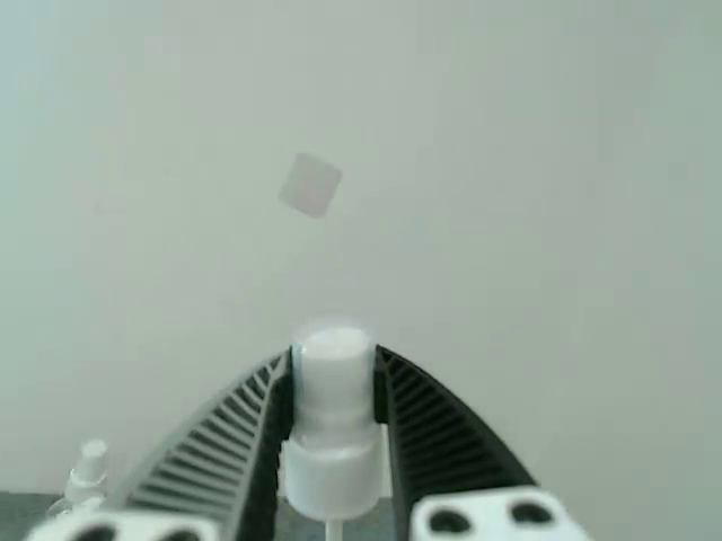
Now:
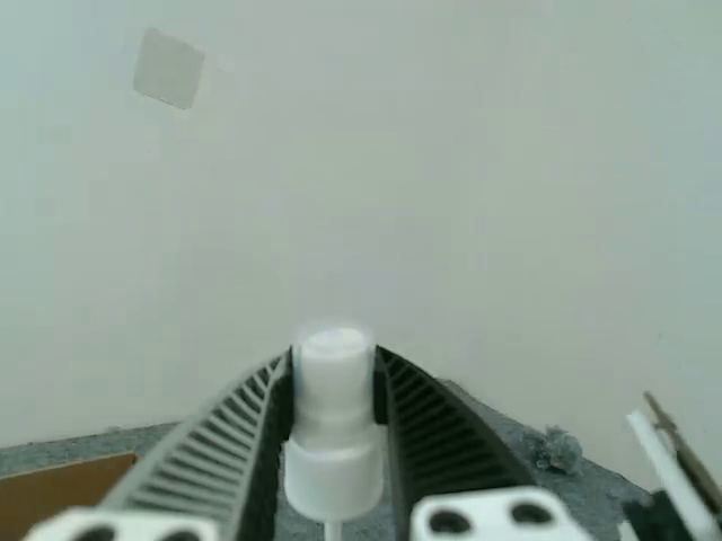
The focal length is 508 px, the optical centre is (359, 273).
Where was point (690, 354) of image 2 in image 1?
out of view
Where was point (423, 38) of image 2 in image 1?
[538, 175]
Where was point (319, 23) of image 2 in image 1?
[442, 161]
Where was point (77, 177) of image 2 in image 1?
[223, 278]
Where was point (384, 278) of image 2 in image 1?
[474, 391]
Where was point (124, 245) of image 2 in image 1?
[249, 336]
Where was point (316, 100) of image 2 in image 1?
[430, 225]
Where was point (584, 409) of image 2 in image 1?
out of view
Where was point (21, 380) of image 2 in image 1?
[146, 442]
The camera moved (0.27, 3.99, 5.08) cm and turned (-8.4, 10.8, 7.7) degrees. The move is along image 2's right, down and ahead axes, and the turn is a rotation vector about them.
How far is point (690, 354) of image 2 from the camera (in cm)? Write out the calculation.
Same point in image 1: out of view, so can't triangulate
Depth: about 61.5 cm
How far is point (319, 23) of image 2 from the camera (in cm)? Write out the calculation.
Same point in image 1: (442, 161)
Lens distortion: small
Corrected for the turn = (442, 161) rotated by (8.4, -10.8, -7.7) degrees = (326, 77)
Shift in y = 77 - 23 = 54 px
Pixels from centre = 77 - 273 = -196 px
Depth = (focal length * move down - pixels from centre * move ahead) / shift = (508 * 3.99 - (-196) * 5.08) / 54 = (2026.92 - (-995.68)) / 54 = 3022.6 / 54 = 56.0 cm
